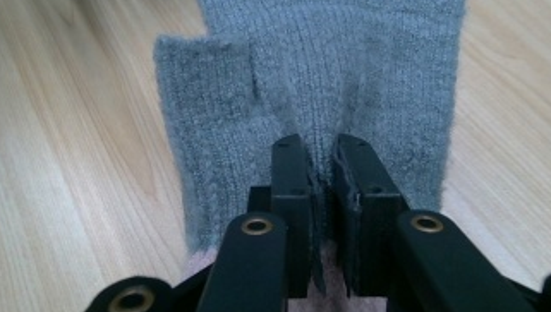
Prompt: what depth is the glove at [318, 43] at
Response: 4.3 inches from the camera.

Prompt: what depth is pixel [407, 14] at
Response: 4.8 inches from the camera.

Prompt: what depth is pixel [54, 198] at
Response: 8.1 inches from the camera.

